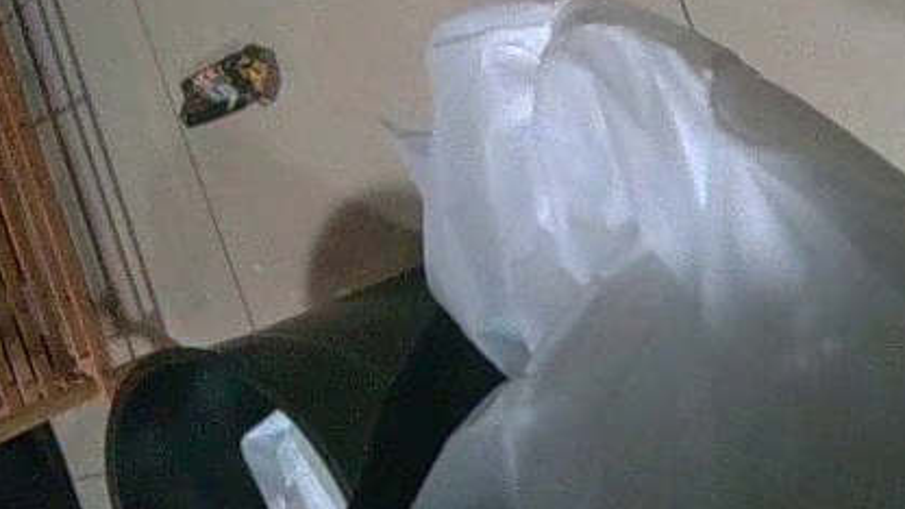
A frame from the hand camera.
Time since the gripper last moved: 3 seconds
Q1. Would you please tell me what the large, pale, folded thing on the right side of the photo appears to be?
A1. It appears to be a piece of white or light grey fabric.

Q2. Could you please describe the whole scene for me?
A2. The view looks down at a light tiled floor in dim light, with a small crumpled multicoloured item lying on it. A large pale, draped material fills much of the right side, and dark rounded shapes are at the bottom. An orange-brown slatted structure stands along the left edge.

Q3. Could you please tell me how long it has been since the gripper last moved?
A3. 3 seconds

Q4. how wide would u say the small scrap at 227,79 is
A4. 2.0 inches, roughly.

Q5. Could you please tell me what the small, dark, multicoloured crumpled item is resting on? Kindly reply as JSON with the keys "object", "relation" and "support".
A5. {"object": "small crumpled multicoloured item", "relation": "on", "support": "tiled floor"}

